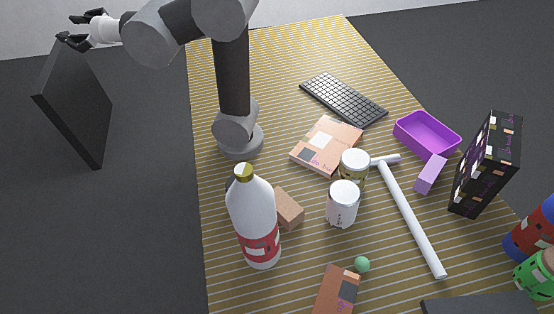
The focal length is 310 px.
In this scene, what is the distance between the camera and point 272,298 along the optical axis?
2.128 feet

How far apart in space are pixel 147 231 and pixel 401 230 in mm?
1360

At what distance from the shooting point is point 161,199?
1759 millimetres

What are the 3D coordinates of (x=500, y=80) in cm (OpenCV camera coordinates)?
(165.1, -56.3, 227.2)

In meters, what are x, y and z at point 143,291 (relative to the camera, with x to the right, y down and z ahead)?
(-0.627, 0.632, 1.425)

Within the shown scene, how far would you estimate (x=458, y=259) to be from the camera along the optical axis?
2.228ft

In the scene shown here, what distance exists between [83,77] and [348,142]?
1.880 m

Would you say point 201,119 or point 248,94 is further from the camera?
point 201,119

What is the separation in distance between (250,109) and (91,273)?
1.275 meters

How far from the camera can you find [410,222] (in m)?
0.721

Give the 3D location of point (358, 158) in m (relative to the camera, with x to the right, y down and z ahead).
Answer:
(0.198, 0.004, 0.743)

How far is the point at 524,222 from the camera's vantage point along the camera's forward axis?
629 millimetres

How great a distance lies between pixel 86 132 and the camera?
185.6cm

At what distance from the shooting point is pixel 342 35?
4.403ft

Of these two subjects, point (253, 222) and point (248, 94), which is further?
point (248, 94)

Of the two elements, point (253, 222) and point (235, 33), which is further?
point (235, 33)

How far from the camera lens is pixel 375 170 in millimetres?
853

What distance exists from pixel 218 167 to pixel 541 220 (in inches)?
29.46

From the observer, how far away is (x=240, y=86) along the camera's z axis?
0.741 meters

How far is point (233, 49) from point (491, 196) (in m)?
0.641

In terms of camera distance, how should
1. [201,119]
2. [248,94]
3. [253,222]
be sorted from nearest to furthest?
[253,222] → [248,94] → [201,119]

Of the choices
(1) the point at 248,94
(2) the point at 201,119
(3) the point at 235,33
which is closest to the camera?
(3) the point at 235,33

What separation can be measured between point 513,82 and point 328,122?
81.63 inches
